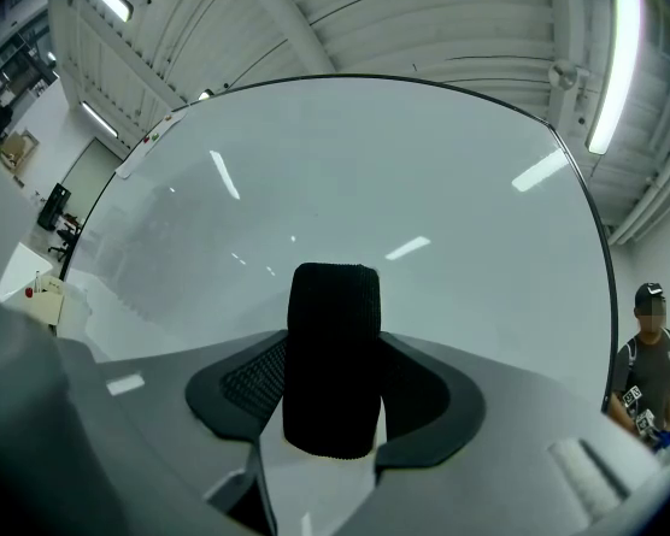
- What's the z-distance of the surface at (482, 320) from the camera?
[A] 0.252 m
[B] 0.057 m
[C] 0.531 m
[D] 0.120 m
- D
- Is the surface at (319, 84) nearer than 0.11 m to the camera or not?
[A] Yes
[B] No
- B
- farther from camera: the surface at (434, 318) or the eraser @ (331, 354)?
[A] the eraser @ (331, 354)
[B] the surface at (434, 318)
- B
- Quick one: depth of the surface at (441, 96)?
[A] 0.177 m
[B] 0.111 m
[C] 0.070 m
[D] 0.280 m
- A
- Could you check if the surface at (298, 196) is closer to the camera than 0.4 m?
[A] No
[B] Yes
- B
- how far away is the surface at (345, 233) from the camera in this shot
[A] 0.033 m
[B] 0.015 m
[C] 0.150 m
[D] 0.070 m
- C
- What's the depth of the surface at (460, 158) in this frame?
[A] 0.084 m
[B] 0.047 m
[C] 0.151 m
- C
